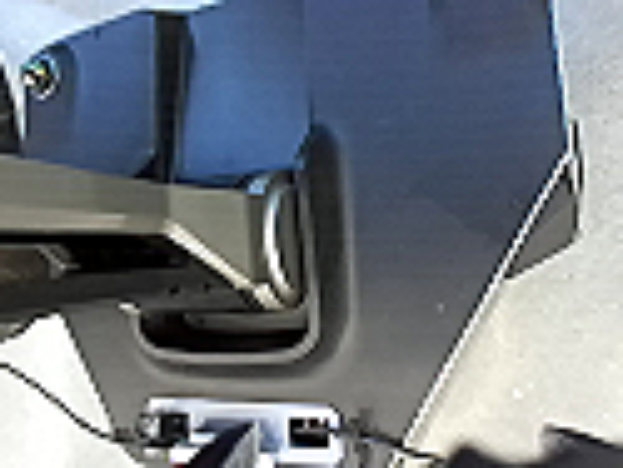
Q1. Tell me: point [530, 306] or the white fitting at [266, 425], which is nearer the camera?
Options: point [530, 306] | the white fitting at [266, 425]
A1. the white fitting at [266, 425]

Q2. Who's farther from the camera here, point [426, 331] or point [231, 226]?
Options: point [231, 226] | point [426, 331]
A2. point [426, 331]

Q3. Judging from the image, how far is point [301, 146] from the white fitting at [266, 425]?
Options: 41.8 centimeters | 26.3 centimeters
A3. 26.3 centimeters

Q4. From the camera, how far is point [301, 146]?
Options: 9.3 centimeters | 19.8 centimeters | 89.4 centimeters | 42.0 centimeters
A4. 42.0 centimeters

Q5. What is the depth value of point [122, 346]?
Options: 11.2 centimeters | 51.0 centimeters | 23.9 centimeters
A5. 51.0 centimeters

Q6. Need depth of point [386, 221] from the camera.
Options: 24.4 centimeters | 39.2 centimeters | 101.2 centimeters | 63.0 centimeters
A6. 39.2 centimeters

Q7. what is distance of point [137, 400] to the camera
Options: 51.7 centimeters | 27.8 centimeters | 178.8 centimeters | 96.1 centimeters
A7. 51.7 centimeters

